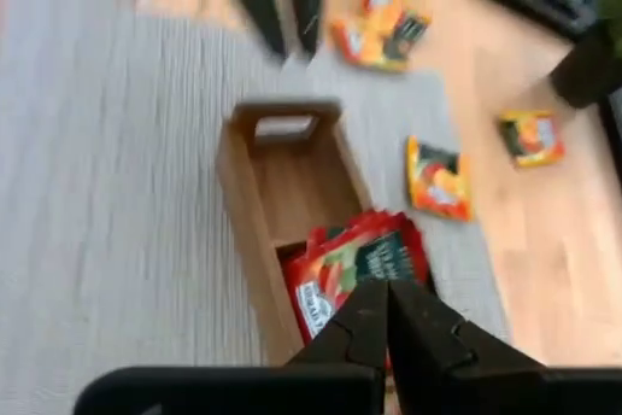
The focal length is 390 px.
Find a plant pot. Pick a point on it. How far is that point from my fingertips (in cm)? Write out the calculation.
Where the fingertips would meet: at (386, 287), depth ≈ 10.9 cm
Plant pot: at (590, 72), depth ≈ 45.1 cm
Forward = object depth - fingertip depth = 45.1 - 10.9 = 34.2 cm
Right of the fingertips ≈ 26.9 cm
Down from the fingertips ≈ -18.9 cm
Total distance = √(forward² + right² + down²) = √(34.2² + 26.9² + (-18.9)²) = 47.4 cm
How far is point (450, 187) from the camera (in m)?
0.342
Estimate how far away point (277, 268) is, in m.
0.206
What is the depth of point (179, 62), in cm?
29.1
